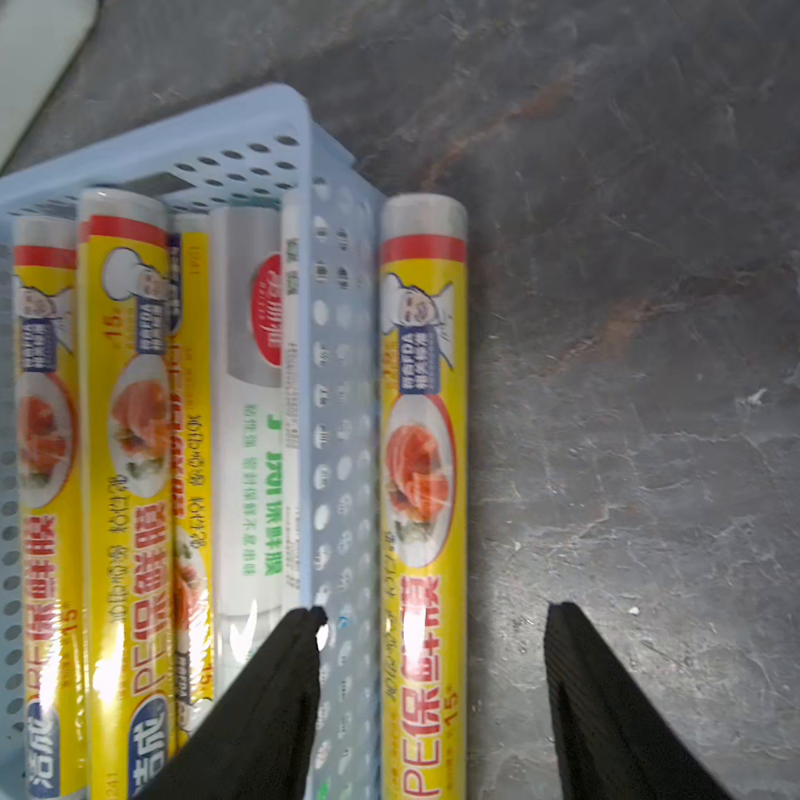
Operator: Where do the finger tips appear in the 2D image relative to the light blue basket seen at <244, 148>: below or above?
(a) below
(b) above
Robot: a
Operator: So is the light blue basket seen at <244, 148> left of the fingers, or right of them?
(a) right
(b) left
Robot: b
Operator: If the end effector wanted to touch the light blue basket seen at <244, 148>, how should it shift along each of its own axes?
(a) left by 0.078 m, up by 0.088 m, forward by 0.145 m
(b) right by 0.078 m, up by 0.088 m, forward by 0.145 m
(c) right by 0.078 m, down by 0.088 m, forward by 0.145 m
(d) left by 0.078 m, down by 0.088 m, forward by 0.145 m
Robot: a
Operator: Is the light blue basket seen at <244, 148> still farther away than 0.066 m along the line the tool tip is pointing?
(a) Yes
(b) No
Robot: a
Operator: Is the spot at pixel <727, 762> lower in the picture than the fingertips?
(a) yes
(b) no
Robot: a
